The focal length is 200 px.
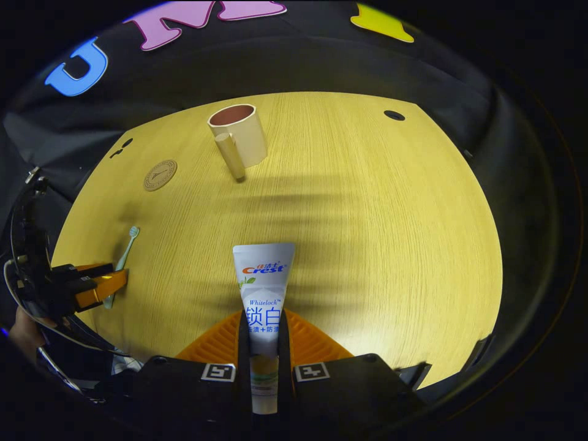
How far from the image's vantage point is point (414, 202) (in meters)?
0.261

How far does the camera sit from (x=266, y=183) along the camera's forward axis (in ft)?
0.977

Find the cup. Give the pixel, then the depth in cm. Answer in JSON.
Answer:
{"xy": [239, 138], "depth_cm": 25.9}

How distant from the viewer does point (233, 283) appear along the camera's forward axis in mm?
226

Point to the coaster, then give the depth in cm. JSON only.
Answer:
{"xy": [160, 175], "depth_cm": 33.9}

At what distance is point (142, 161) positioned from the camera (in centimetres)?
38.5

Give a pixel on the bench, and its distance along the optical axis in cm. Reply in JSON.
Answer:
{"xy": [370, 233], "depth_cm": 24.5}

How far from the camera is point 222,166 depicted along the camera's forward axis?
0.328 m

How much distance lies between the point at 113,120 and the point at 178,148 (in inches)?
19.78

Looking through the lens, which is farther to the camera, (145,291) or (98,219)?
(98,219)

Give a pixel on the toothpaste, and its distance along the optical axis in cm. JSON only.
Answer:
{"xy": [263, 288], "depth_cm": 13.1}

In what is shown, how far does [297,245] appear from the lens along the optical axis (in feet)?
0.805

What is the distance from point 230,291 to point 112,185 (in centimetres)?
48.6

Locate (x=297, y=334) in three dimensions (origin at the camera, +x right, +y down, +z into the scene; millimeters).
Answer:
(5, 78, 102)

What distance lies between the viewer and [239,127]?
0.245m

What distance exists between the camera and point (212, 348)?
77 millimetres

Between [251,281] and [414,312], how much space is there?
0.210m

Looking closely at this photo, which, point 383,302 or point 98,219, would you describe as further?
point 98,219

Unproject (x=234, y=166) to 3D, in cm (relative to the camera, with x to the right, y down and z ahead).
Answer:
(-8.2, -8.8, 25.9)

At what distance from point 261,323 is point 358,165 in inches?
11.37

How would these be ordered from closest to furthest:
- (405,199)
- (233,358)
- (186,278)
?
1. (233,358)
2. (186,278)
3. (405,199)
